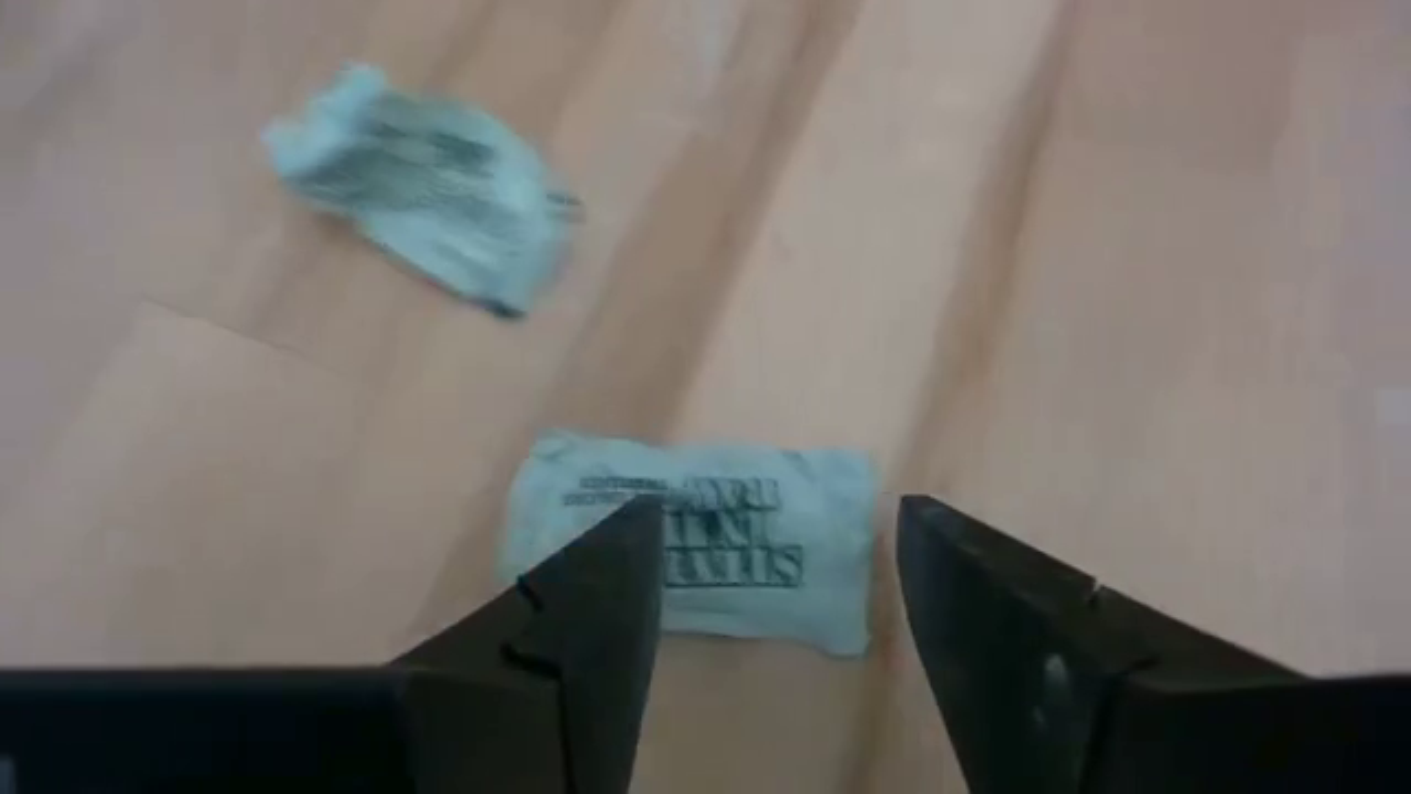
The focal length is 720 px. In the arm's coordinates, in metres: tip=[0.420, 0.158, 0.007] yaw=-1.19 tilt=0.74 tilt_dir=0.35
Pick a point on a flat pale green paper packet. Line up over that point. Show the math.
Flat pale green paper packet: at (695, 541)
Spot straight below the gripper: (777, 533)
Offset right in the picture: about -0.013 m
Offset up in the picture: about -0.001 m
Picture right, in the arm's axes = (cos(yaw), sin(yaw)) = (cos(-1.19), sin(-1.19)) = (0.372, -0.928)
Picture up, in the arm's axes = (-sin(yaw), cos(yaw)) = (0.928, 0.372)
Move = offset right * picture right + offset up * picture up = -0.013 * (0.372, -0.928) + (-0.001) * (0.928, 0.372) = (-0.006, 0.012) m
New position = tip + move = (0.420, 0.158) + (-0.006, 0.012) = (0.414, 0.170) m
Length of the move = sqrt((-0.006)^2 + 0.012^2) = 0.013 m
Lined up already (within 0.02 m)? 0.013 < 0.02, so yes
